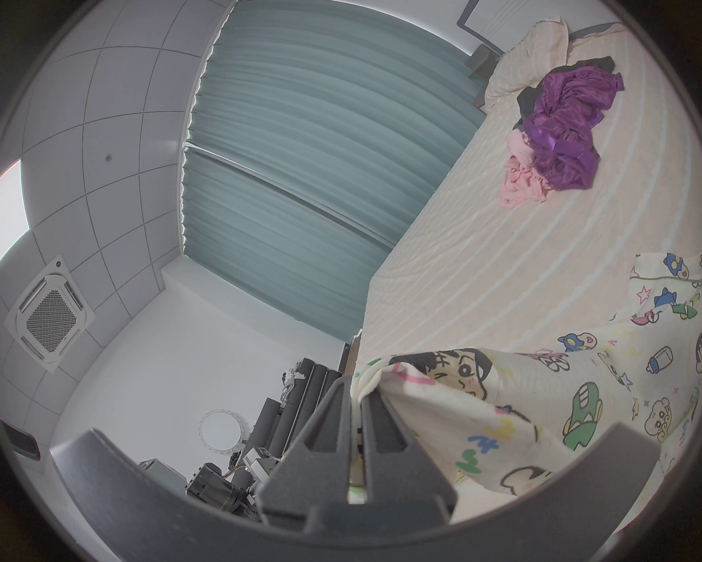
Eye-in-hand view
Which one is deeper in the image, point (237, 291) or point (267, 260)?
Point (237, 291).
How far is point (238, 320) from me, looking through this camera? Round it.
Approximately 222 cm.
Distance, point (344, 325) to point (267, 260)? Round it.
Approximately 131 cm.
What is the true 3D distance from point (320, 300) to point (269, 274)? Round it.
Approximately 73 cm.
